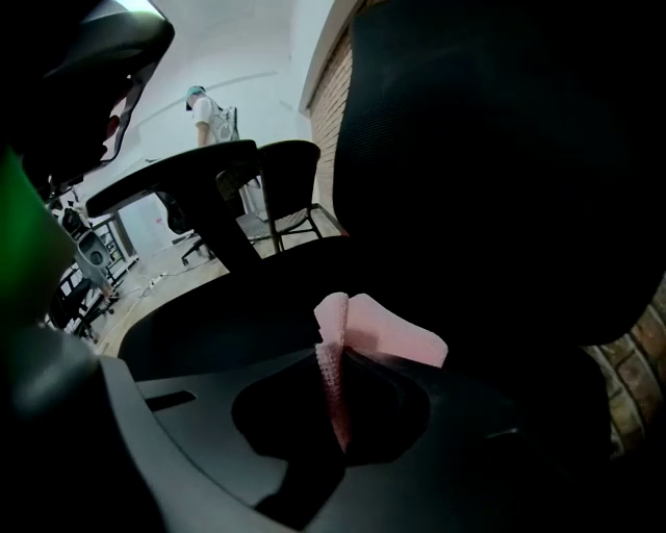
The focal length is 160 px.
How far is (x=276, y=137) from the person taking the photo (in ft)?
5.891

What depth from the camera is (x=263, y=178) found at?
0.425 m

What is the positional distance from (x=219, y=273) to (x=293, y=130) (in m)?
2.131

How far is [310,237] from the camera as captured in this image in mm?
1416

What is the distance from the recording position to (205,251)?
153.7cm

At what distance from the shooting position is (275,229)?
56.8 cm

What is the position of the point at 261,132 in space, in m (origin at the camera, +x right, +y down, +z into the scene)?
(-1.048, -1.916, 1.706)

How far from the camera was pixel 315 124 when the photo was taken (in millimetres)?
1486

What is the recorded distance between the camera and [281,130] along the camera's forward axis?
1.750m

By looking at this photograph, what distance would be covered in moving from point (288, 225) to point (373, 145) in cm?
52.1

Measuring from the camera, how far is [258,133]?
1.703 m

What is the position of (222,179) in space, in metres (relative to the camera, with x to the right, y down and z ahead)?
(-0.344, -0.266, 0.380)

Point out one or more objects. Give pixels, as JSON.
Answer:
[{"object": "cloth", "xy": [390, 331]}]

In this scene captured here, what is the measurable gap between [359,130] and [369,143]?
26 millimetres
